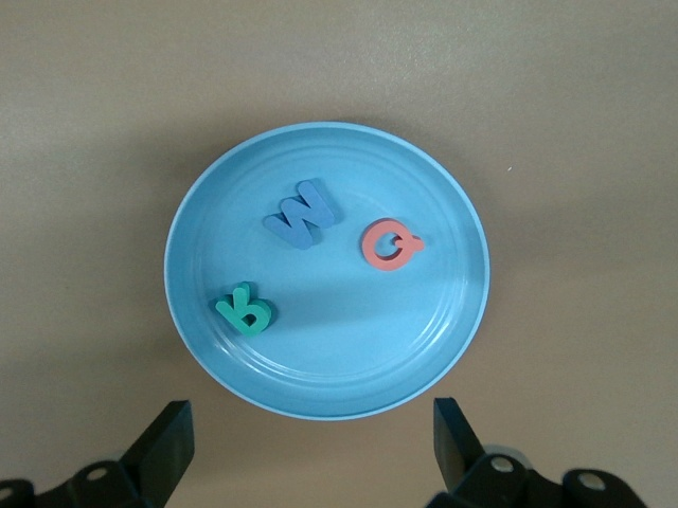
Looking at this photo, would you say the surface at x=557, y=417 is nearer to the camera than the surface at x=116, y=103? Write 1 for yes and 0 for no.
0
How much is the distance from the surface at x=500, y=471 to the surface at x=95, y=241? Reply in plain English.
roughly 26.4 cm
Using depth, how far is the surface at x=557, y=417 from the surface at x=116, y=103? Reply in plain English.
37.6 cm or so.
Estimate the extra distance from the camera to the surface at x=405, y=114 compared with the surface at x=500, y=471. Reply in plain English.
The surface at x=405, y=114 is farther by 13.9 cm.
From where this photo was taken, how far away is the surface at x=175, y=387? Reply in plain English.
The depth is 30.2 cm.
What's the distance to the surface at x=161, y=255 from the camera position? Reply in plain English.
Maybe 26.7 cm.
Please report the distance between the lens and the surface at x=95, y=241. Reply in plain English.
26.3 cm.
